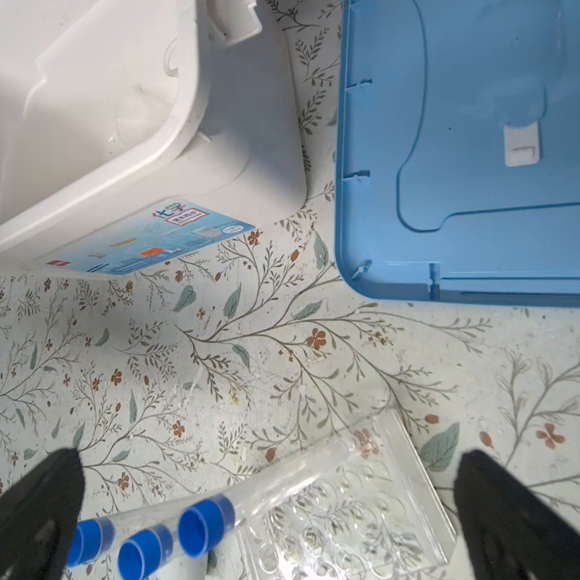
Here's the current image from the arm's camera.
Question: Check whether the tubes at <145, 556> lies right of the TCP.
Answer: No

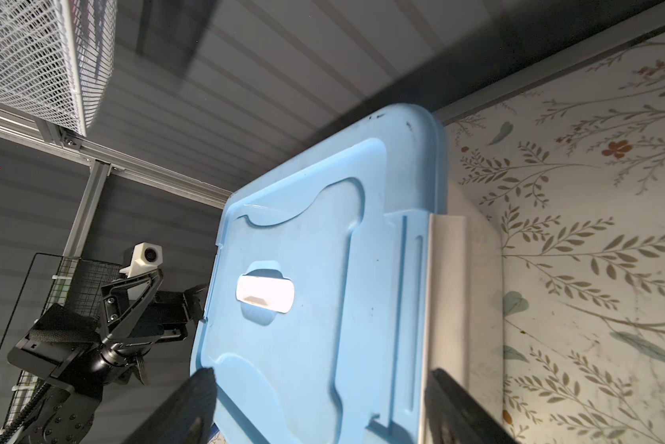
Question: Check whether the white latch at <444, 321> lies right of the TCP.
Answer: Yes

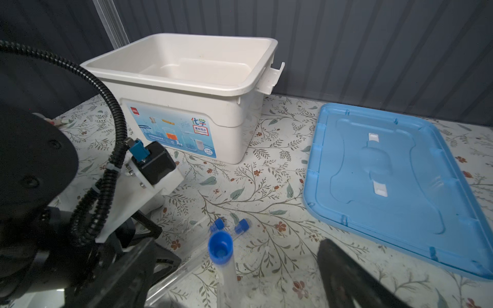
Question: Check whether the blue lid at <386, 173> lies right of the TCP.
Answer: Yes

